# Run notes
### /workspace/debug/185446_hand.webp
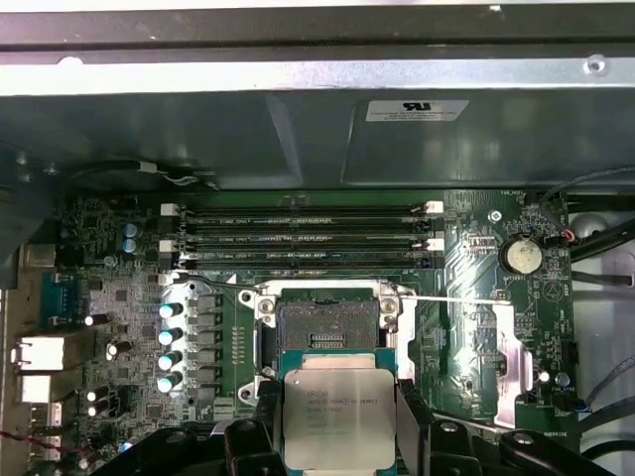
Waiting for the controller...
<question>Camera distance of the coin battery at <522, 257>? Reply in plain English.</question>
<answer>From the lens, the coin battery at <522, 257> is about 22.4cm away.</answer>
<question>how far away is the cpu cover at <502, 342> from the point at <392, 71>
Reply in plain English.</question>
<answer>Going straight from the point at <392, 71> to the cpu cover at <502, 342> covers 14.8cm.</answer>
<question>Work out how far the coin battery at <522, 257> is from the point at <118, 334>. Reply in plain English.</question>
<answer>Taking depth into account, the coin battery at <522, 257> and the point at <118, 334> are 23.9cm apart.</answer>
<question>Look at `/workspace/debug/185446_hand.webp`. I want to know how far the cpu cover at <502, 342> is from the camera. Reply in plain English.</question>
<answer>The picture puts the cpu cover at <502, 342> at a depth of 18.4cm.</answer>
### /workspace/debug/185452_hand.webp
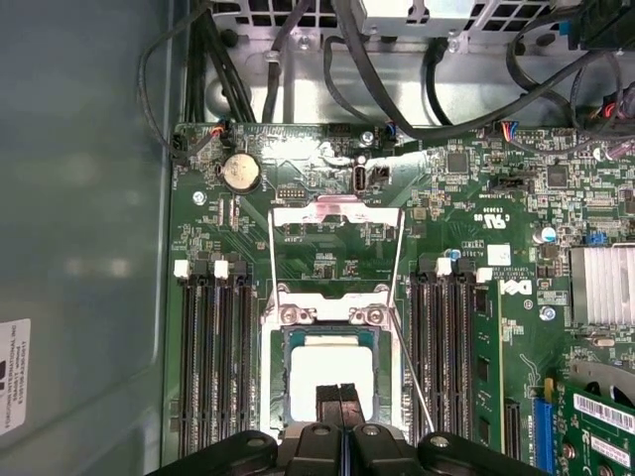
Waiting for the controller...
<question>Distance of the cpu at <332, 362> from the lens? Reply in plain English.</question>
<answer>Measured from the camera, the cpu at <332, 362> is 20.6cm away.</answer>
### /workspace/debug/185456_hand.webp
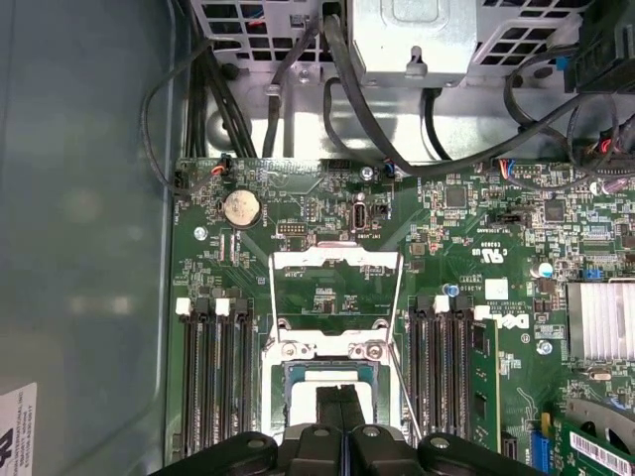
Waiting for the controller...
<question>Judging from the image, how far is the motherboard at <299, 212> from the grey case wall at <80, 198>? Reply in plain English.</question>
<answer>Between the motherboard at <299, 212> and the grey case wall at <80, 198>, the distance is 11.4cm.</answer>
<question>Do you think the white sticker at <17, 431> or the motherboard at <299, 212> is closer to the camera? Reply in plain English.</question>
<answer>Between the white sticker at <17, 431> and the motherboard at <299, 212>, the lens is nearest to the white sticker.</answer>
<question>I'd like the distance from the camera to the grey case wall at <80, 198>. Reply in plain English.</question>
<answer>The range from the camera to the grey case wall at <80, 198> is 14.0cm.</answer>
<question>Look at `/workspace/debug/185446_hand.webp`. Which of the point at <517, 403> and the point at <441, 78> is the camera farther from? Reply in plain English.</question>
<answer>Seen from the camera, of the point at <517, 403> and the point at <441, 78> the further one is the point at <517, 403>.</answer>
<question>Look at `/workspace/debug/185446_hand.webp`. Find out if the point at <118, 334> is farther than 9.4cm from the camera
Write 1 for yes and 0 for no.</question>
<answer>1</answer>
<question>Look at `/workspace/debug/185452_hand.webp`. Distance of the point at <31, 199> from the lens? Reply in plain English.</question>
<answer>The point at <31, 199> lies at roughly 11.4cm from the camera.</answer>
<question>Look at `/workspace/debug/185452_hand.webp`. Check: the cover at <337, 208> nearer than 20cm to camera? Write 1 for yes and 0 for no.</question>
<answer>1</answer>
